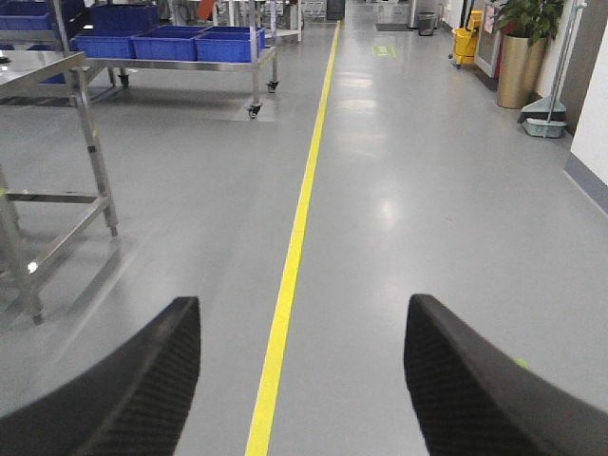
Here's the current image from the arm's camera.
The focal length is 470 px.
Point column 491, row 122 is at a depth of 3.56 m.
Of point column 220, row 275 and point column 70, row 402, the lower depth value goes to point column 70, row 402.
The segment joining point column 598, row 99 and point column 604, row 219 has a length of 0.74 m.
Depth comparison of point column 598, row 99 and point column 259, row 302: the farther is point column 598, row 99.
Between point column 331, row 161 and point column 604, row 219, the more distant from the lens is point column 331, row 161.
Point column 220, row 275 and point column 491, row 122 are 2.60 m apart.
